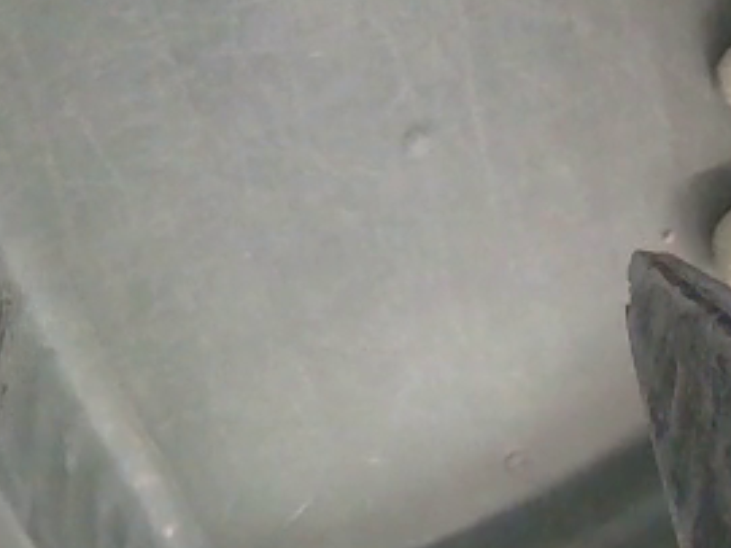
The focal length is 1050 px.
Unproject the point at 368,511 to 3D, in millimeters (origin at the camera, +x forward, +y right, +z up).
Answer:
(337, 1, -73)

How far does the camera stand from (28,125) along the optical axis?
9.86 inches

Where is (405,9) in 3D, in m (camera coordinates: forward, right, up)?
(0.268, 0.011, 0.069)

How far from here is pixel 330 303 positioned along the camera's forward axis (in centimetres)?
30.0

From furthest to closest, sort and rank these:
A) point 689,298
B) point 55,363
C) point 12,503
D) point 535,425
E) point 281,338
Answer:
1. point 535,425
2. point 281,338
3. point 55,363
4. point 12,503
5. point 689,298

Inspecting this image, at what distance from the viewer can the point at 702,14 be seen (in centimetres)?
29.6

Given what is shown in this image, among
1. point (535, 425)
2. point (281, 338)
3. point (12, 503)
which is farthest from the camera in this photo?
point (535, 425)

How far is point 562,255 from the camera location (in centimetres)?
31.8

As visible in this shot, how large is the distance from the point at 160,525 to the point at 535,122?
0.517 feet

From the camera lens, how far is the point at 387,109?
278mm

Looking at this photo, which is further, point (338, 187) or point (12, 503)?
point (338, 187)

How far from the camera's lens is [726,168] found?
1.058 feet

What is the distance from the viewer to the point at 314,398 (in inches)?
12.30

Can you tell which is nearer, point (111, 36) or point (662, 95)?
point (111, 36)

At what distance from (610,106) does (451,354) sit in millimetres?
87

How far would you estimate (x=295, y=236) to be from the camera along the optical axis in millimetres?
287

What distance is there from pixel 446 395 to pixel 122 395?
9.8cm

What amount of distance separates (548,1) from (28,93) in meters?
0.138

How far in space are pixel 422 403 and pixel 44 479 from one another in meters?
0.118

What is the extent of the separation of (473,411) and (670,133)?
10.3 cm

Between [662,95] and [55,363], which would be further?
[662,95]

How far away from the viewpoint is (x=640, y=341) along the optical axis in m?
0.148

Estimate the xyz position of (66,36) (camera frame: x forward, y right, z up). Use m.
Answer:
(0.244, -0.071, 0.057)
